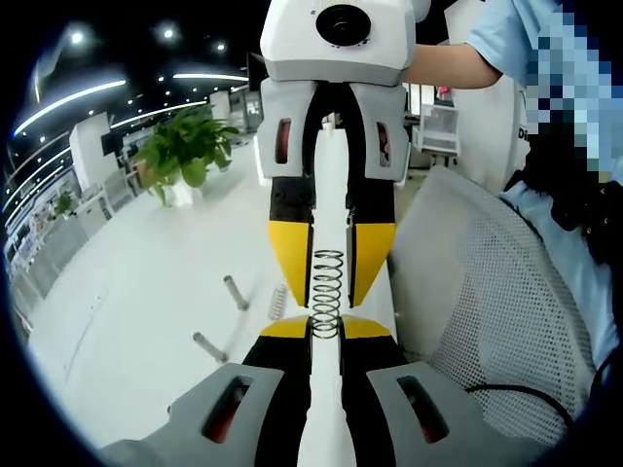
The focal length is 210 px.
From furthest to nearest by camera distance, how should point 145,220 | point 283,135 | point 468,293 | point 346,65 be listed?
point 145,220, point 468,293, point 283,135, point 346,65

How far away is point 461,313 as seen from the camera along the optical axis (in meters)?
0.17

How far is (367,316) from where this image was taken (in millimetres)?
230

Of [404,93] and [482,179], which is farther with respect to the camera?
[482,179]

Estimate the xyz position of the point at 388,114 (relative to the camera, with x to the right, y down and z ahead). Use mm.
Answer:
(38, -62, 97)

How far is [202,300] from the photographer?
264 millimetres

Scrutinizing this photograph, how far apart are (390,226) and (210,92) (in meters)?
6.56

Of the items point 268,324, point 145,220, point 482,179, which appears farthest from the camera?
point 482,179

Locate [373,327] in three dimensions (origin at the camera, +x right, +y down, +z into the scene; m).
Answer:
(0.026, 0.050, 0.092)

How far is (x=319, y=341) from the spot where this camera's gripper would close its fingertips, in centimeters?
11.8

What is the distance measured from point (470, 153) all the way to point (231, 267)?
2334 millimetres

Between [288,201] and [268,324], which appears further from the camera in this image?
[268,324]

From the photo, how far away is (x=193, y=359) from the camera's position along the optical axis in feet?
0.59

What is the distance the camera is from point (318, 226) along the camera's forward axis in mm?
404

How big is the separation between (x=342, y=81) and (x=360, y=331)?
5.15 inches

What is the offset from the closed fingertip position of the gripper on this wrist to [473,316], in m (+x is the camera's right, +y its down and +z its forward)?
(0.156, 0.035, 0.040)

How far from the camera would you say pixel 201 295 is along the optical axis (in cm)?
27.1

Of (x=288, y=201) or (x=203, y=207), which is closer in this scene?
(x=288, y=201)

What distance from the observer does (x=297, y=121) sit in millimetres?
97

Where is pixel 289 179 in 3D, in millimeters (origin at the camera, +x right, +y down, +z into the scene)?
(-15, -23, 100)

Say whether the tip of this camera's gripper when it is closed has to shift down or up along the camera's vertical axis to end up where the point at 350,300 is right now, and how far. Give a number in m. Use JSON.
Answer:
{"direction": "up", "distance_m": 0.019}

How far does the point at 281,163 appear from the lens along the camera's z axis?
9.9 centimetres

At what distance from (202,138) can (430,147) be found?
6.916 feet

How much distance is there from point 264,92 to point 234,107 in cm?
660.4

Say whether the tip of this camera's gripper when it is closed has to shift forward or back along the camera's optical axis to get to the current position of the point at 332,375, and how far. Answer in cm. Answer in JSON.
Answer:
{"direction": "forward", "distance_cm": 5.7}

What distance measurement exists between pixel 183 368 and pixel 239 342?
0.295 ft

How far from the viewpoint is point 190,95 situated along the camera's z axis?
3.98 m
